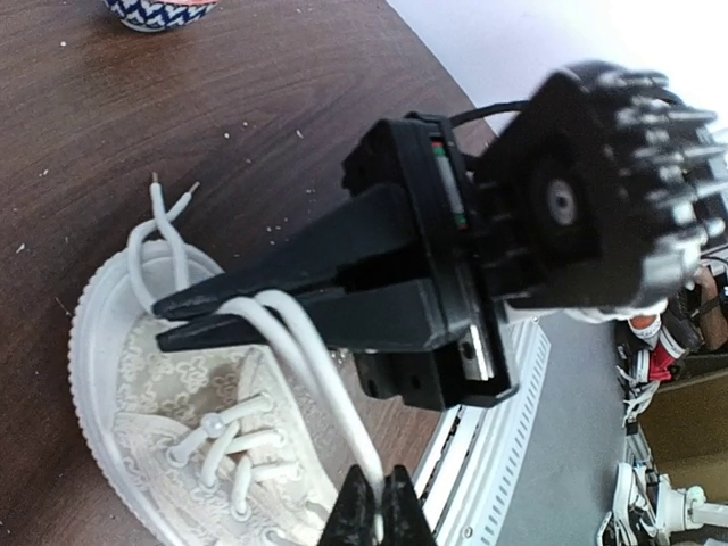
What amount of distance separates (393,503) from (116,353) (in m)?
0.12

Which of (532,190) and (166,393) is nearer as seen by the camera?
(532,190)

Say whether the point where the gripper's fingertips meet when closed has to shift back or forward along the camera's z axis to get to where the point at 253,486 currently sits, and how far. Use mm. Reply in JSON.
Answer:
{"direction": "forward", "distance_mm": 42}

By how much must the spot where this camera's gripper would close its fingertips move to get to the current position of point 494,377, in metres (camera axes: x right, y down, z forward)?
(0.038, -0.023, 0.026)

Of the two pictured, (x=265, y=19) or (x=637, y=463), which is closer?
(x=265, y=19)

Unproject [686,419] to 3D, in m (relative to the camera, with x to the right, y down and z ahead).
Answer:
(2.111, 0.911, 1.887)

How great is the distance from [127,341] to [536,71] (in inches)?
26.26

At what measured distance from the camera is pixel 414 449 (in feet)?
0.89

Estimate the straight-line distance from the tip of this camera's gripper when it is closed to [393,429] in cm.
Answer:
18.1

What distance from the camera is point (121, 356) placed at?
0.13 m

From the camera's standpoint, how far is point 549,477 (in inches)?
14.95

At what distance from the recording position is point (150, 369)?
0.441ft

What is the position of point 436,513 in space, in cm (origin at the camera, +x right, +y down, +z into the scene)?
(1.3, 4.9, 7.2)

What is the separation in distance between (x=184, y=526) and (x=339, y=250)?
0.413 feet

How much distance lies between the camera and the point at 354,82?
0.37 meters

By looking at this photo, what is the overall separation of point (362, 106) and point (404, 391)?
318mm

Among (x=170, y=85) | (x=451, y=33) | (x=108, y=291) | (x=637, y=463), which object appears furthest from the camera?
(x=637, y=463)

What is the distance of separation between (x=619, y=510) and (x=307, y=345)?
2.099 ft

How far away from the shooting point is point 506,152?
69 mm

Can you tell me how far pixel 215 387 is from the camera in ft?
0.50

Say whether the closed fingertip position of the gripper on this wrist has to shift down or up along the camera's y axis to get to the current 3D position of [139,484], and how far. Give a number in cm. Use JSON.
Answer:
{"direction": "down", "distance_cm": 2.5}

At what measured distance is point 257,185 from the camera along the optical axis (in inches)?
10.02

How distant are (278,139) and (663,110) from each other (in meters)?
0.28

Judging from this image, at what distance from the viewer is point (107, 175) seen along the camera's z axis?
184mm

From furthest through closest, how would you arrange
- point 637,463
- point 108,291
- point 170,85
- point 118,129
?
point 637,463, point 170,85, point 118,129, point 108,291

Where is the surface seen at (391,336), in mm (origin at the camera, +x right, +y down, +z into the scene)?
(5, 14, 102)

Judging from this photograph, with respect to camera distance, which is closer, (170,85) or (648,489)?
(170,85)
